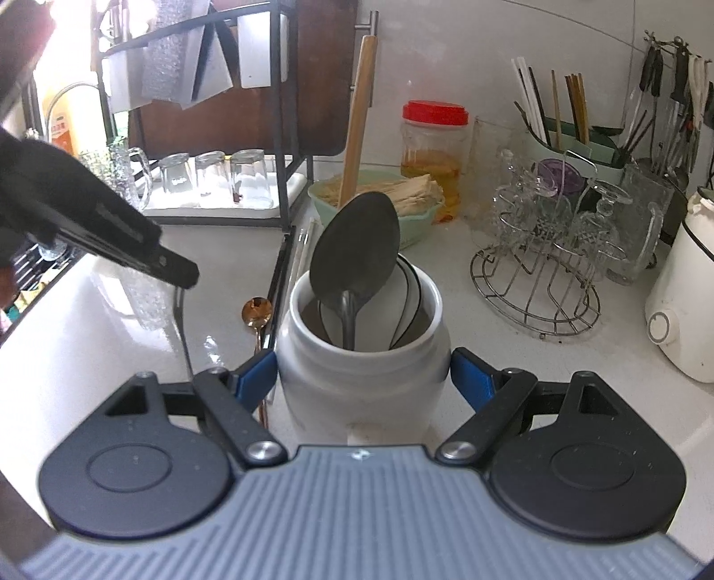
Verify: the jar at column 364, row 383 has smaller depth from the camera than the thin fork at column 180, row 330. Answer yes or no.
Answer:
Yes
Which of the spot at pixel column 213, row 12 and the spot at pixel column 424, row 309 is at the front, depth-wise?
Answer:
Looking at the spot at pixel column 213, row 12 and the spot at pixel column 424, row 309, what sits nearer the lens is the spot at pixel column 424, row 309.
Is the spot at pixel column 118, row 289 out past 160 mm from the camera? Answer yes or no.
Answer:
Yes
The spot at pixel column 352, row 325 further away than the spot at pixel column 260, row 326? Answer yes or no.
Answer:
No
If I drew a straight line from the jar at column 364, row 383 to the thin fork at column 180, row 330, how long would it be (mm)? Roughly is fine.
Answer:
distance from the jar at column 364, row 383 to the thin fork at column 180, row 330 is roughly 256 mm
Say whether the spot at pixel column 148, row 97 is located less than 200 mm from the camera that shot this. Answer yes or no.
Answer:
No
